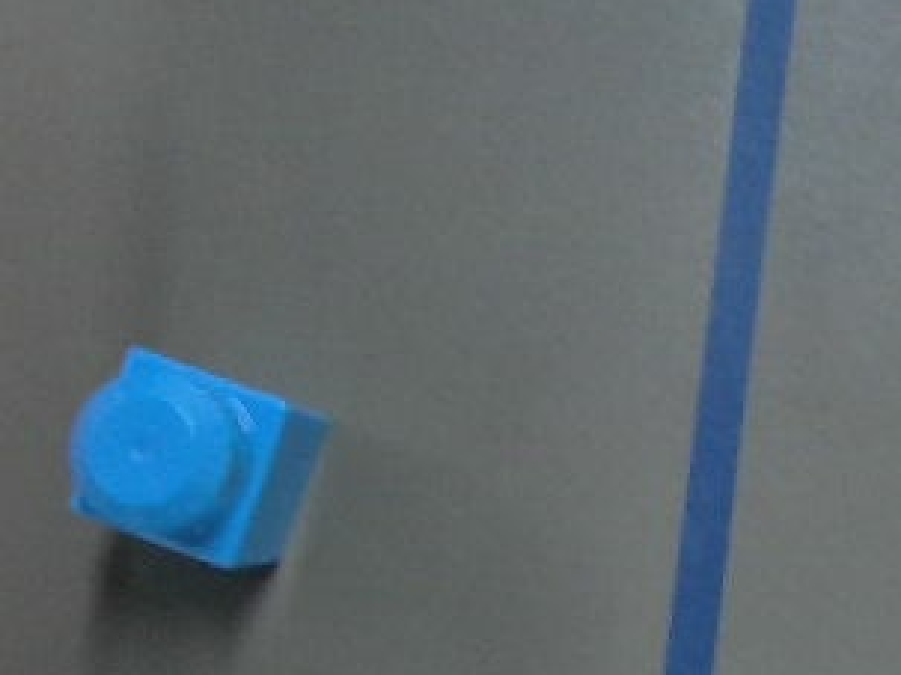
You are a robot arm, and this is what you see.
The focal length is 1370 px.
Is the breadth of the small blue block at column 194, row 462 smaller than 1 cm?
no
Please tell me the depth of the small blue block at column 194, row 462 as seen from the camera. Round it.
23 cm
